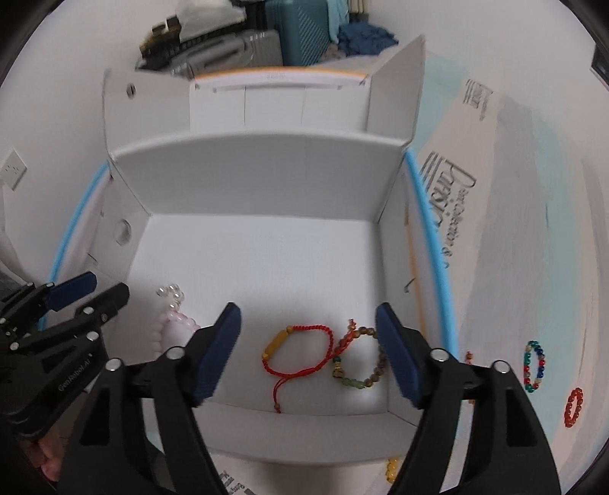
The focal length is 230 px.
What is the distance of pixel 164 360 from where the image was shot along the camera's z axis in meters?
0.062

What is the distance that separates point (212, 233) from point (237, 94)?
10.88 inches

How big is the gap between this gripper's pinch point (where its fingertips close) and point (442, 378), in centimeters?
8.3

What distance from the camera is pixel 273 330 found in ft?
0.731

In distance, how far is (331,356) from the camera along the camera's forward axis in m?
0.206

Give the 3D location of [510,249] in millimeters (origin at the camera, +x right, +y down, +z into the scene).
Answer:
(312, 2, 268)

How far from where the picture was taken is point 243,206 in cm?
27.5

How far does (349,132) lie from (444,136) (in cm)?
35.2

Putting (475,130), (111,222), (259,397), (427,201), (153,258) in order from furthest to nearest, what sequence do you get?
(475,130) → (153,258) → (111,222) → (259,397) → (427,201)

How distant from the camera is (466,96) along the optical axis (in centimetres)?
50.1

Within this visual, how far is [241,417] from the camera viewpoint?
0.152 m

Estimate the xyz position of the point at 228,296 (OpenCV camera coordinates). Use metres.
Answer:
(-0.089, 0.052, 0.239)

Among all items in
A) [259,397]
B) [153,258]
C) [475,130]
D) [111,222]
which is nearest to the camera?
[259,397]

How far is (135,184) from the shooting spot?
0.234 metres

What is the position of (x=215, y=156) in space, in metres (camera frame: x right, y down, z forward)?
(-0.096, -0.092, 0.210)

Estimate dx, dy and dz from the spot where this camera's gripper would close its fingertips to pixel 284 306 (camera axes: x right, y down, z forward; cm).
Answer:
(-2.8, 2.4, 10.6)

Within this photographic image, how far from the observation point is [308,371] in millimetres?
198

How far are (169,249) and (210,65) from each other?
1.634ft

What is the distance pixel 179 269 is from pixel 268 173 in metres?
0.155

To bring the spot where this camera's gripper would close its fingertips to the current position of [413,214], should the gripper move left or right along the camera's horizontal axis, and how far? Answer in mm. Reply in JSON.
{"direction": "right", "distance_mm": 80}

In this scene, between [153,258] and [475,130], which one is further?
[475,130]

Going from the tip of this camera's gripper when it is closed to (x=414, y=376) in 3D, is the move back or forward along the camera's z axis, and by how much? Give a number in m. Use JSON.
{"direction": "back", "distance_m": 0.066}

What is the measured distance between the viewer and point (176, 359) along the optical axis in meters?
0.064

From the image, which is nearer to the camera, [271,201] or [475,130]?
[271,201]

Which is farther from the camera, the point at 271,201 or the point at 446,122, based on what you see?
the point at 446,122

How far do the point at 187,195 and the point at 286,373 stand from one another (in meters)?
0.233

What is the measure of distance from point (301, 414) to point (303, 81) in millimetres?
481
